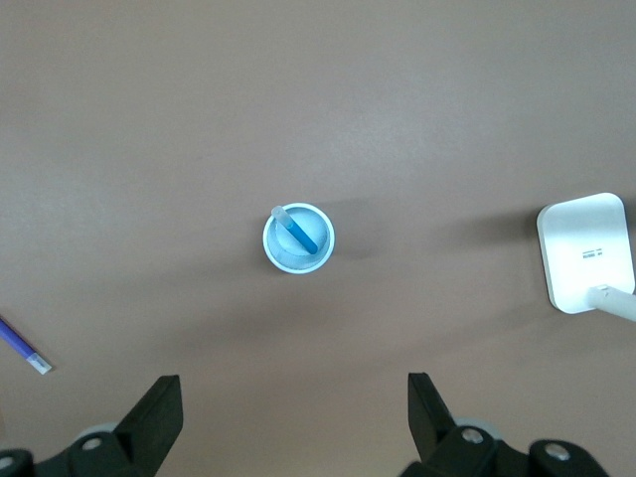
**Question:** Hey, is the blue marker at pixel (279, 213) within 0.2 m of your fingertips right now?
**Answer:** No.

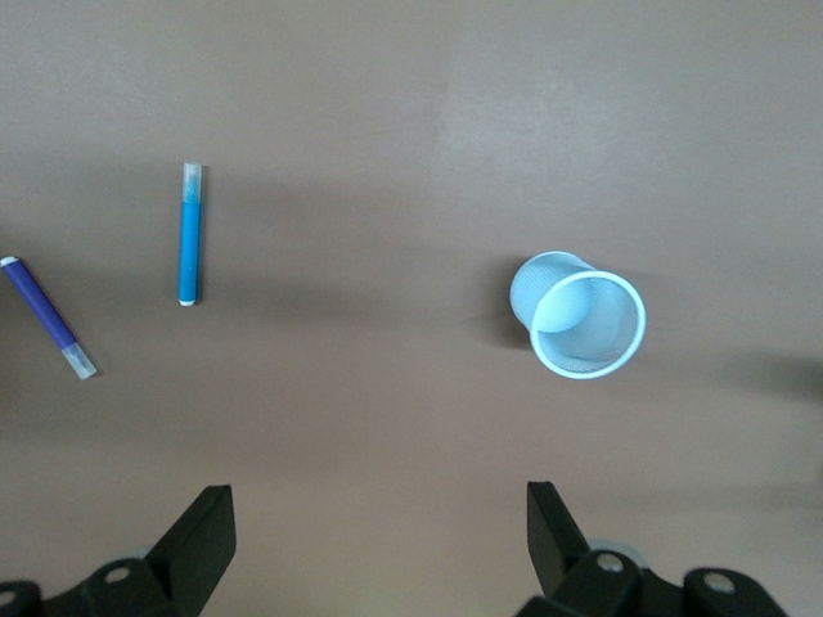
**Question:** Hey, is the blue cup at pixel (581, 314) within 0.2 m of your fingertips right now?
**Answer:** No.

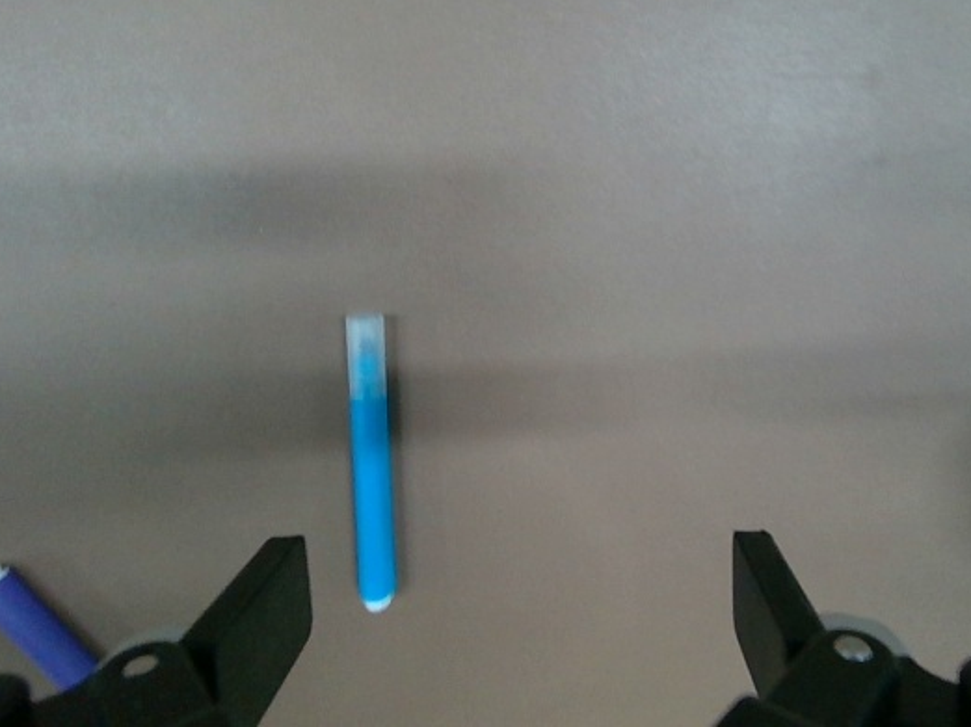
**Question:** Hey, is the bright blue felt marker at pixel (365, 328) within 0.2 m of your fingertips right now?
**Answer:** Yes.

